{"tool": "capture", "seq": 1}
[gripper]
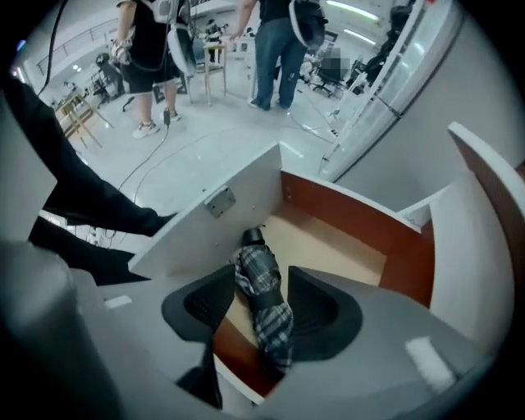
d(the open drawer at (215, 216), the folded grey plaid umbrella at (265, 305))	152 mm.
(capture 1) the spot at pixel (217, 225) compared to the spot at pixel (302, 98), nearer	The spot at pixel (217, 225).
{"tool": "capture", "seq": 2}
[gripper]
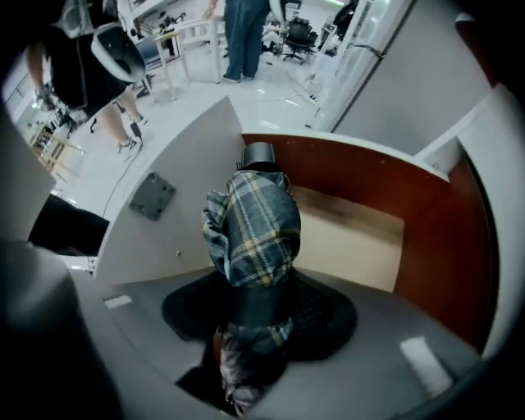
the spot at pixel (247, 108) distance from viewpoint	952 mm.
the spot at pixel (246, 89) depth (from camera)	1058 mm.
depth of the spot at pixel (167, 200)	116 mm.
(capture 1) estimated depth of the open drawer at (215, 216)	176 mm.
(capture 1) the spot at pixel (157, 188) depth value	764 mm.
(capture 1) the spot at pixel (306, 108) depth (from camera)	1474 mm.
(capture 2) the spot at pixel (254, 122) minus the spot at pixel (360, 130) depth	546 mm.
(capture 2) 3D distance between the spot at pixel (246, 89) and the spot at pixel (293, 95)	520 mm.
